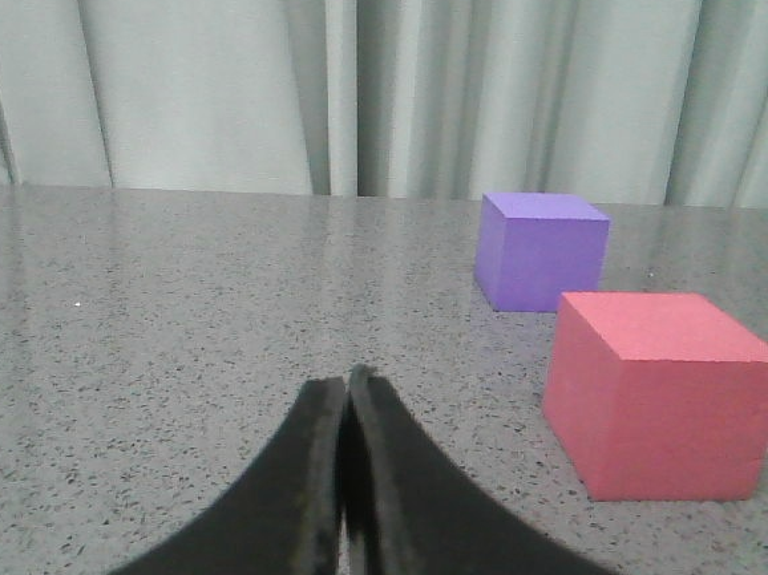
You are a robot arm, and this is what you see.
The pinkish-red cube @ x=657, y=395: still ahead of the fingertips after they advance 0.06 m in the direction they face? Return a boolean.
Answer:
true
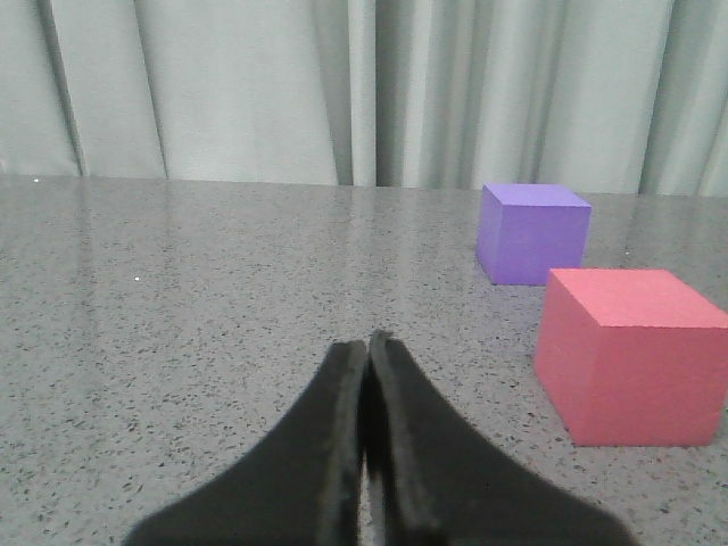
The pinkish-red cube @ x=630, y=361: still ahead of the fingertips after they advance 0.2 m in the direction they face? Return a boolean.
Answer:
false
